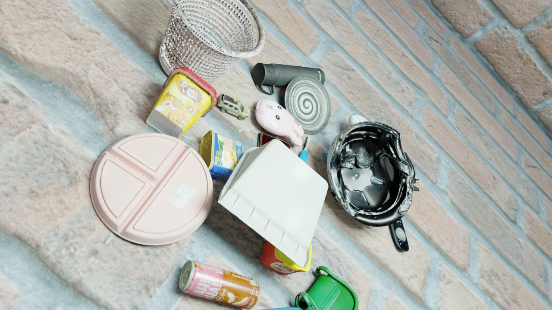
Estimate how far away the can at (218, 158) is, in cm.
88.4
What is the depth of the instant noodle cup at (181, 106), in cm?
85.4
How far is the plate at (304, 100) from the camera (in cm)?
116.7
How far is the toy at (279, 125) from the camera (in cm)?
106.1
